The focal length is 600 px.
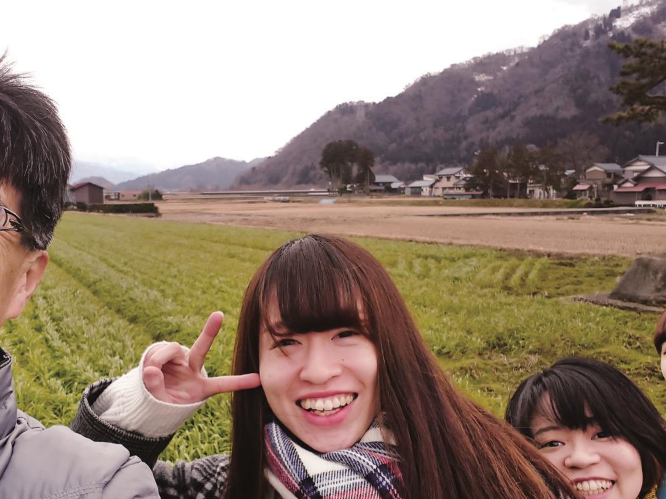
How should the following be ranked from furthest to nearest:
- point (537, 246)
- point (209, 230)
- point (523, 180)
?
point (523, 180) → point (209, 230) → point (537, 246)

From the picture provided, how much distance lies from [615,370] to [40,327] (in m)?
7.97

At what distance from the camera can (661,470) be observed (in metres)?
2.23

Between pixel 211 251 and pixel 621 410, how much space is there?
18540 mm

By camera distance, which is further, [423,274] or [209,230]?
[209,230]

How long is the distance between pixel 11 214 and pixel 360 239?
2268 centimetres

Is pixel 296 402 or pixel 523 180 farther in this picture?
pixel 523 180

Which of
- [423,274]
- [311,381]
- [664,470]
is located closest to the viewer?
[311,381]

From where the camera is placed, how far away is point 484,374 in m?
6.70

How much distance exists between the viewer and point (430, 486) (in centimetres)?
165

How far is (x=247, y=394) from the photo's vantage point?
1965 mm

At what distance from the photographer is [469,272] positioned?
554 inches

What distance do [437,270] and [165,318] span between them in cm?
777

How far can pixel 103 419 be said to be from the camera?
1.88m

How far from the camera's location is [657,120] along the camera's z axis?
571 inches

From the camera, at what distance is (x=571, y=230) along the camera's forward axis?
2772cm

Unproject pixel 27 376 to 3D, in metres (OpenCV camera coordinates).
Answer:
(-2.95, 1.23, 5.54)

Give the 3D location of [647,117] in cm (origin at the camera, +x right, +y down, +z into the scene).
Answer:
(710, -296, 1444)

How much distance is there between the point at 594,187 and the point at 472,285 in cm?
6460

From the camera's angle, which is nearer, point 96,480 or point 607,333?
point 96,480

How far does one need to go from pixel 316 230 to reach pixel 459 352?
82.4ft

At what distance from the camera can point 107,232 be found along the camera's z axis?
101 ft

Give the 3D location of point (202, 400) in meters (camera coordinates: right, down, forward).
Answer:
(-0.45, 0.52, 2.00)
